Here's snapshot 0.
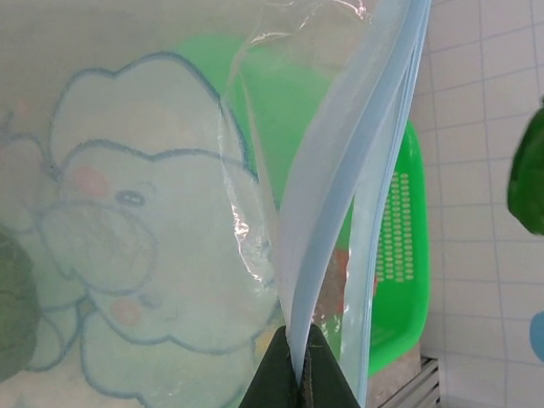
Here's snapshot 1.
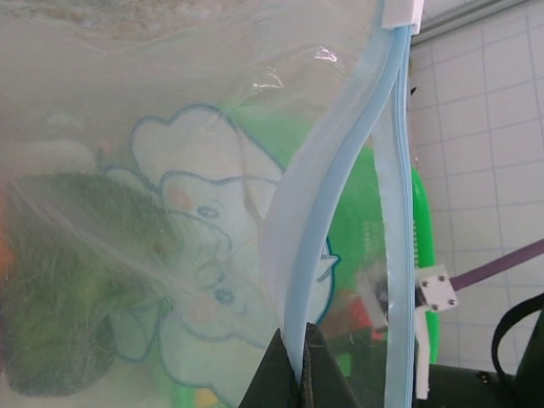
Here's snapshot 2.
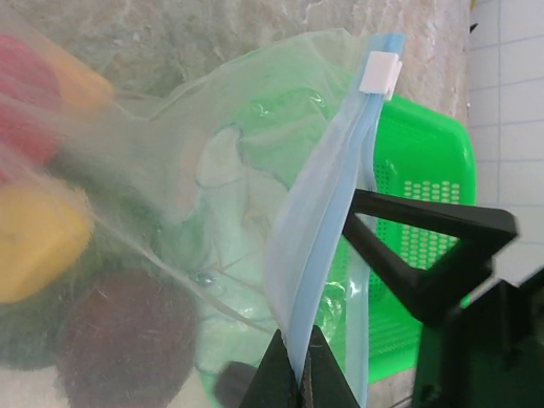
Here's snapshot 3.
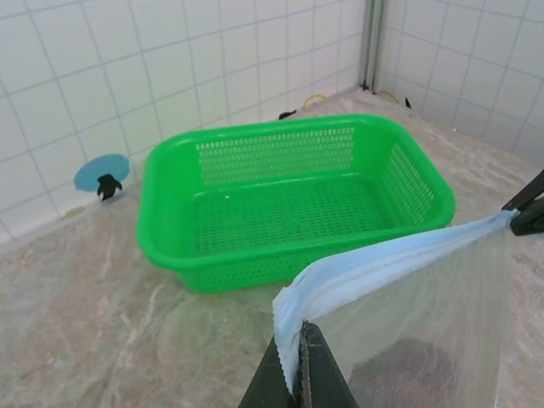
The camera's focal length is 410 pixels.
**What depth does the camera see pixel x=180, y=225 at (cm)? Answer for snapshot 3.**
around 58.8 cm

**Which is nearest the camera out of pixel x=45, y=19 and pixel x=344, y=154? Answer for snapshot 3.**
pixel x=45, y=19

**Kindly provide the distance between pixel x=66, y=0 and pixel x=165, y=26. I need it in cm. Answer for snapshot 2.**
around 7.4 cm

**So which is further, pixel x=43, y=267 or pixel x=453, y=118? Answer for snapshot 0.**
pixel x=453, y=118

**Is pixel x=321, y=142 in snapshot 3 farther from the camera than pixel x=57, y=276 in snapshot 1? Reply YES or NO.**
YES

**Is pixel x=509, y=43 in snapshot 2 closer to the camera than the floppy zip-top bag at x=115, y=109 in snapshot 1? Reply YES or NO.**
NO

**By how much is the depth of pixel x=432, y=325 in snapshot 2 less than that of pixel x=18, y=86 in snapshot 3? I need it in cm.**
35.5 cm

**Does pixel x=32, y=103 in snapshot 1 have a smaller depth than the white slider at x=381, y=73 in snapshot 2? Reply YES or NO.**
NO

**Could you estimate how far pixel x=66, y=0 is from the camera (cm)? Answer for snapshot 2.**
around 29.0 cm

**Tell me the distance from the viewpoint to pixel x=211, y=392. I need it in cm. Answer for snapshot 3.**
around 42.1 cm

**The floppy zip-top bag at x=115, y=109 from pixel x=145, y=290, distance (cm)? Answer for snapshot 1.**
around 14.9 cm

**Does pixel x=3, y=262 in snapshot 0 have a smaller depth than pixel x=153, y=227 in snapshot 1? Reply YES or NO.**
YES

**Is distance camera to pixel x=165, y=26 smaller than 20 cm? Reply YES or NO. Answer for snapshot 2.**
NO

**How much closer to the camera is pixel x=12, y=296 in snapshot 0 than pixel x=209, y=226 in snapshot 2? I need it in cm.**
8.7 cm

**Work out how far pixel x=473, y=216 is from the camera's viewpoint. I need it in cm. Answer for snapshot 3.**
around 59.6 cm

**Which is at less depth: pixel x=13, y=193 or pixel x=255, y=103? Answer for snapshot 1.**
pixel x=13, y=193

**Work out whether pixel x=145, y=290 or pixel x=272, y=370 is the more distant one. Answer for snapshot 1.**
pixel x=145, y=290

